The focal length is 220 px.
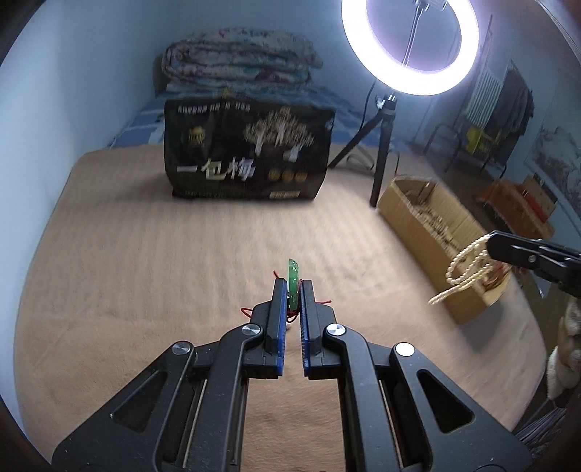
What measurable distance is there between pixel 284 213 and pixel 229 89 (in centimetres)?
83.8

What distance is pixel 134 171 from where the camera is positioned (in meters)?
0.329

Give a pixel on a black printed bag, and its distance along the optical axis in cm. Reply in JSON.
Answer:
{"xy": [247, 160], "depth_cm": 29.7}

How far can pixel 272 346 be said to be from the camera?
2.87 inches

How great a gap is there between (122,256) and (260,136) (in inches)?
9.43

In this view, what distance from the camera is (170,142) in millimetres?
250

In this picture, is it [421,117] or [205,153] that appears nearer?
[205,153]

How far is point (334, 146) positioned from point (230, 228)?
1.218 ft

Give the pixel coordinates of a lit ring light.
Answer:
(410, 47)

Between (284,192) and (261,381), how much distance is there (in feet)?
0.835

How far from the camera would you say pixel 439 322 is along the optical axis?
23.8 cm

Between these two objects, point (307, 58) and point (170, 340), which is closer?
point (170, 340)

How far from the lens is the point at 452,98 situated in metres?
1.526

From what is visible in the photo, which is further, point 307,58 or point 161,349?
point 307,58

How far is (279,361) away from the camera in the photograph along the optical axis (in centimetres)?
6.9

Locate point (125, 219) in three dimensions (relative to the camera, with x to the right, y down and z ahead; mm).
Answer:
(-238, -15, 256)

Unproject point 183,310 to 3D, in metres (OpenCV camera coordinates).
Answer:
(-0.110, 0.083, 0.199)

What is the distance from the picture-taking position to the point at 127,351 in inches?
5.93

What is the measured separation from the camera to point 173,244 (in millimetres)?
251

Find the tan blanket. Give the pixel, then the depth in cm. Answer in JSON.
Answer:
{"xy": [145, 254], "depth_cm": 23.0}
